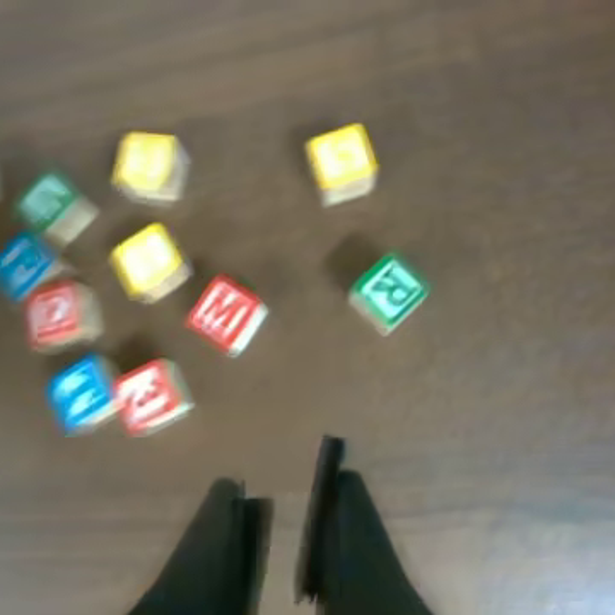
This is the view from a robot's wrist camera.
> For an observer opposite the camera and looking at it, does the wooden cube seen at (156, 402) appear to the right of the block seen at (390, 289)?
yes
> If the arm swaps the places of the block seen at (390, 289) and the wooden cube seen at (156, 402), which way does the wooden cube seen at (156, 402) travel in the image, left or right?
right
